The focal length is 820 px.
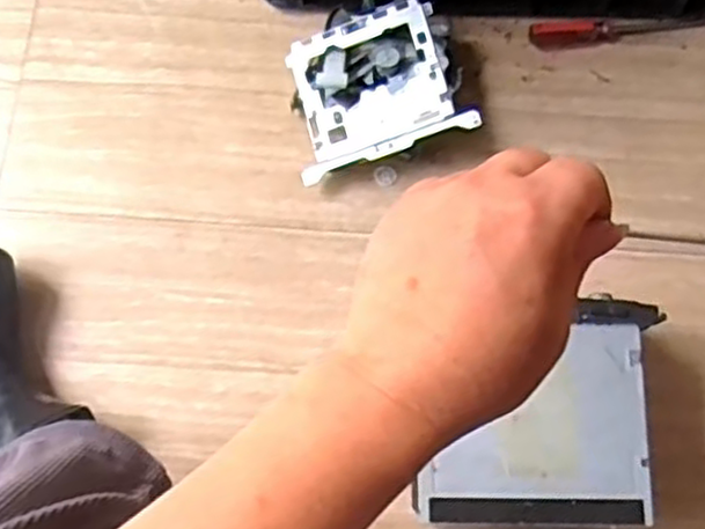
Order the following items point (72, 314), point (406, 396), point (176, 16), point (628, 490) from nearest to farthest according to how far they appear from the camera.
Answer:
point (406, 396), point (628, 490), point (72, 314), point (176, 16)

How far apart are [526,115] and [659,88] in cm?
14.2

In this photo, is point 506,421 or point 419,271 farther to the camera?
point 506,421

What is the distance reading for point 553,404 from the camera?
2.100 feet

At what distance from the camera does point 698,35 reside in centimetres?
84.3

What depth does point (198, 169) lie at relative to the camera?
2.700 ft

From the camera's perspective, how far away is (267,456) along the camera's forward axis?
0.260m

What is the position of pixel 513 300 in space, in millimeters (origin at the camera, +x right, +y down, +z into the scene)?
(54, 12, 271)

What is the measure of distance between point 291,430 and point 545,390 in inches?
16.28

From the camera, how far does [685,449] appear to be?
2.420 feet

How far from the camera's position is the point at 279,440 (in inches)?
10.40

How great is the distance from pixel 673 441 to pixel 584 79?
369 millimetres

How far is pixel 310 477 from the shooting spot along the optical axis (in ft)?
0.841

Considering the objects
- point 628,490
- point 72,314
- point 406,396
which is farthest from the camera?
point 72,314

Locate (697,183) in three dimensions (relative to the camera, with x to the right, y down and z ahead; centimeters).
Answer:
(34.4, -8.1, 80.9)

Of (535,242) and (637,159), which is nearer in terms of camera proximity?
(535,242)

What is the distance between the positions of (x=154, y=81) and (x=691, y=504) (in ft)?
2.176

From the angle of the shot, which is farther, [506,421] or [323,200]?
[323,200]

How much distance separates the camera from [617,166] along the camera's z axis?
2.693 ft

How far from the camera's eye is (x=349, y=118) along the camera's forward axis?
78.9cm

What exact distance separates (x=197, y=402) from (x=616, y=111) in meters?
0.505

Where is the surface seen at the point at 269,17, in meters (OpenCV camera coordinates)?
(-0.087, -0.259, 0.863)

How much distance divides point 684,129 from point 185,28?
0.528 meters
